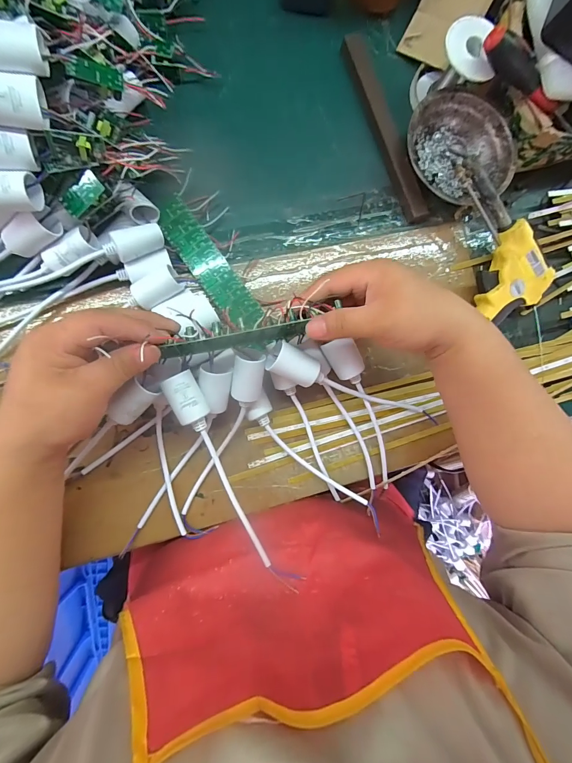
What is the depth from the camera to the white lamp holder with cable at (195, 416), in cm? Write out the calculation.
Edges: (174, 375), (287, 585)
Real size across the line of sight ≈ 20.8 cm
Size in pixels = √((287 − 174)² + (585 − 375)²) = 238 px
Focal length ≈ 350 px
Depth = focal length × real size ÷ size in pixels = 350 × 20.8 ÷ 238 = 30.6 cm
